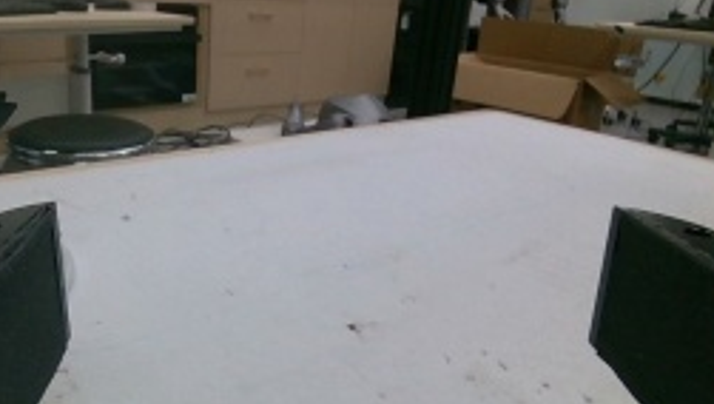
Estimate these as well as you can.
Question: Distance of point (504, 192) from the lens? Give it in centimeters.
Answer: Close to 46.1 centimeters.

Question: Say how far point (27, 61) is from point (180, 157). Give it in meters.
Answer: Around 2.207 meters.

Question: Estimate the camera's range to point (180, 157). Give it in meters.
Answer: Approximately 0.449 meters.

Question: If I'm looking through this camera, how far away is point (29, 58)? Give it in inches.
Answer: 88.8 inches from the camera.

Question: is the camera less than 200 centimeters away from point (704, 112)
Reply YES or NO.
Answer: NO

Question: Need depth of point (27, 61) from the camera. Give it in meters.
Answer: Around 2.255 meters.

